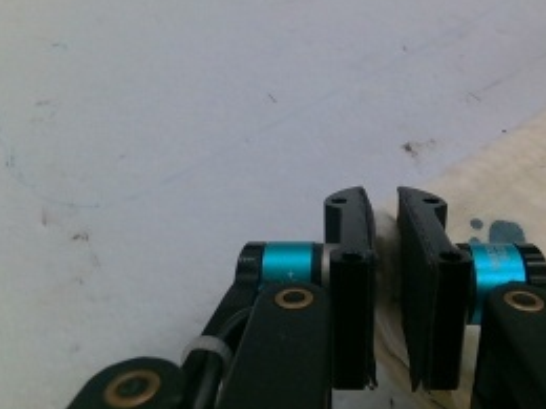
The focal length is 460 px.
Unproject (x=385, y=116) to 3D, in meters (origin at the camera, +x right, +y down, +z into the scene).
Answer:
(0.044, -0.035, 0.175)

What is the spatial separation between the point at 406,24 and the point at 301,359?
0.19 m

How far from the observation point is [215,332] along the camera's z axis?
0.07 metres

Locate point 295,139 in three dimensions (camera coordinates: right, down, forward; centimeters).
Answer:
(0.9, -2.4, 17.1)

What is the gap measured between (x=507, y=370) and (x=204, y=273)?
0.10 m

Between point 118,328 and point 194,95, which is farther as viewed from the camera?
point 194,95

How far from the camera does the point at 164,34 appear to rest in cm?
21.1

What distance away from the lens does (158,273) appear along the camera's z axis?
142mm

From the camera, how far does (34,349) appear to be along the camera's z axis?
131mm

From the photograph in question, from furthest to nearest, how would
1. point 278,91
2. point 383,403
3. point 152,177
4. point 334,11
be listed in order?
point 334,11 → point 278,91 → point 152,177 → point 383,403

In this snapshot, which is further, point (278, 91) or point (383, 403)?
point (278, 91)

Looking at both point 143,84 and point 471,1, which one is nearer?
point 143,84

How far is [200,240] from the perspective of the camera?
0.484 ft

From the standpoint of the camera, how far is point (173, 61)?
200 millimetres

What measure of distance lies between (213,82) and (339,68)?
5.3cm

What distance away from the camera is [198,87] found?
190 mm

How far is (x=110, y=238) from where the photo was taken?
0.493 ft

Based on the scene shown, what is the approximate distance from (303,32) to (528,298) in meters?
0.17

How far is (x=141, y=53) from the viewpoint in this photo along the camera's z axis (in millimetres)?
204

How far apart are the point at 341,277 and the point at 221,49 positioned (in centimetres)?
15.3

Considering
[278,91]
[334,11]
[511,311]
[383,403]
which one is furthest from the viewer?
[334,11]

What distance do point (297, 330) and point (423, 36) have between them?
0.18 meters

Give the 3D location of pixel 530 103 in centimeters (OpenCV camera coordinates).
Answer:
(10.6, -4.2, 17.5)
